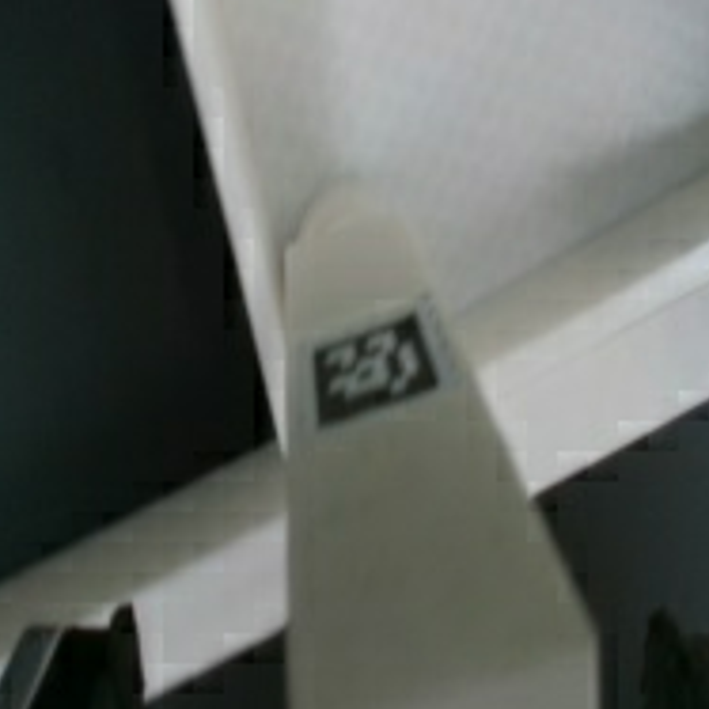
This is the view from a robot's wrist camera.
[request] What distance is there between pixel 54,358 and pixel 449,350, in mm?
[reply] It's about 133 mm.
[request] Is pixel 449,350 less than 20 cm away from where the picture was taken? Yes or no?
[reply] yes
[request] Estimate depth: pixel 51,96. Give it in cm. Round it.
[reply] Around 17 cm.
